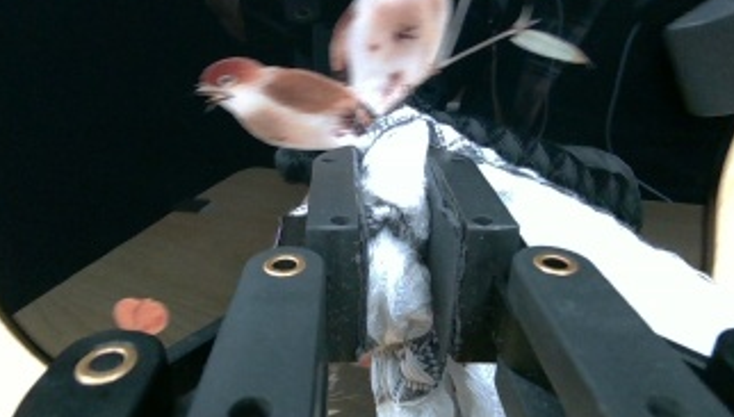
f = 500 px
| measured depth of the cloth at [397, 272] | 3.8in |
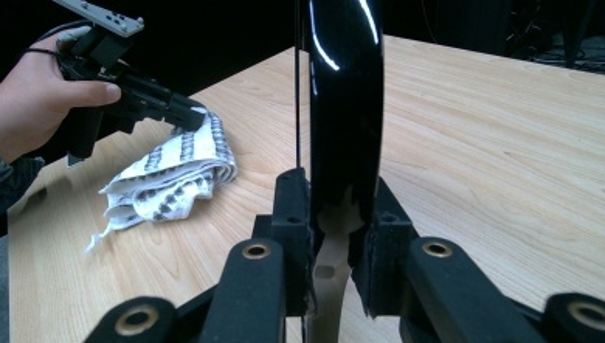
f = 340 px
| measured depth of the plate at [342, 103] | 2.5in |
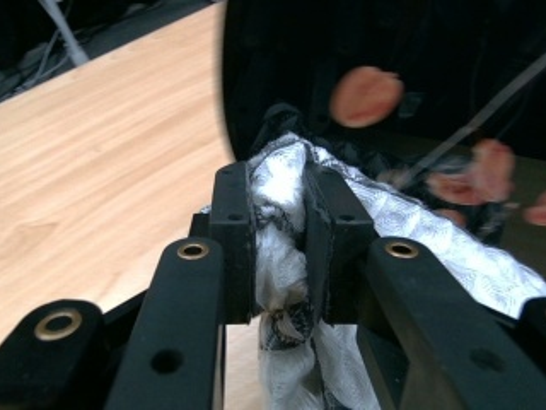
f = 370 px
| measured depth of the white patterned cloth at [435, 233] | 4.0in |
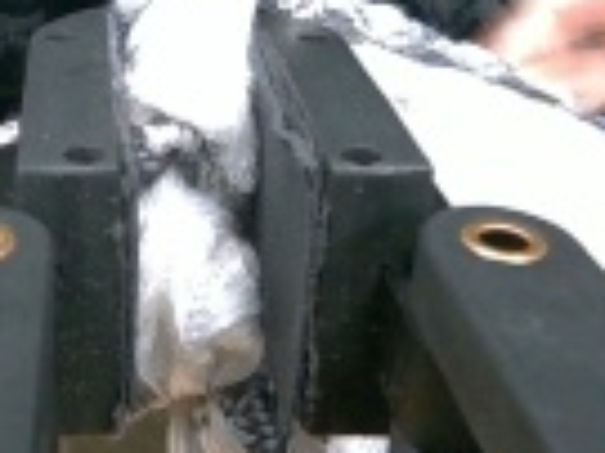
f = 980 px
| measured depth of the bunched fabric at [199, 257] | 3.8in |
